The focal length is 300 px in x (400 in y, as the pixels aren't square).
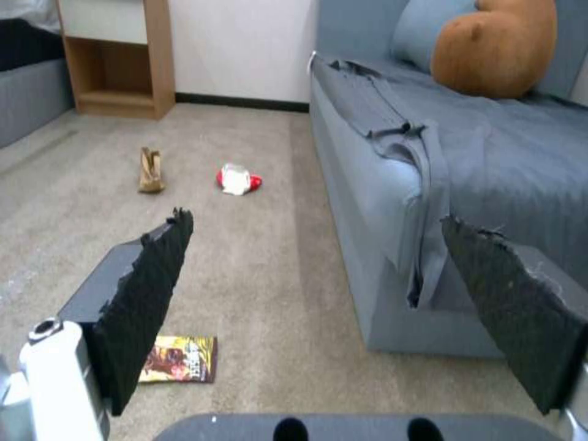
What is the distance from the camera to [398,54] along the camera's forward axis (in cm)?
145.8

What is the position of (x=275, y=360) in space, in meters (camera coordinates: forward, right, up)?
(0.556, -0.033, -0.194)

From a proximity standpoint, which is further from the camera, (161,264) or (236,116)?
(236,116)

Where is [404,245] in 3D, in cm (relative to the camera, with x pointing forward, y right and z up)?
(42.8, 16.0, -2.6)

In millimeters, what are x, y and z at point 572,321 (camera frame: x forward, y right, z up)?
(70, 66, -18)

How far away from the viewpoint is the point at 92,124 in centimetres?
141.8

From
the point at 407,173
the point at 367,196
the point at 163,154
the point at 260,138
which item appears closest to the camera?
the point at 407,173

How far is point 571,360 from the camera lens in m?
0.071

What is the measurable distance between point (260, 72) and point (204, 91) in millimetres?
353

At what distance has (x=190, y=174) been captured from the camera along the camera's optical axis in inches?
43.82

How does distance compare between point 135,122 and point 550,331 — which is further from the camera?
point 135,122

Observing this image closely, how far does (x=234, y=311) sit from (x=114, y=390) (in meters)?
0.581

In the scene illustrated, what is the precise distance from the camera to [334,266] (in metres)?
0.778

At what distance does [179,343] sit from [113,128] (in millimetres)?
1180

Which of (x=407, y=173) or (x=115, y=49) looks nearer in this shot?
(x=407, y=173)

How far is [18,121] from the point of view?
46.95 inches

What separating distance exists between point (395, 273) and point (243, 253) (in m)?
0.416

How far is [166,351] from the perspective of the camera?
0.540 meters

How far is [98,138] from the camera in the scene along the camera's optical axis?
51.03 inches

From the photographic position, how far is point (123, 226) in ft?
2.716

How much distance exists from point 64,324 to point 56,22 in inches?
71.07

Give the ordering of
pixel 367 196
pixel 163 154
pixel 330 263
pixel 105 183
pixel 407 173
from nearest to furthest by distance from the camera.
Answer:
pixel 407 173 → pixel 367 196 → pixel 330 263 → pixel 105 183 → pixel 163 154

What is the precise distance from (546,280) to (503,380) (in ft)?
2.035
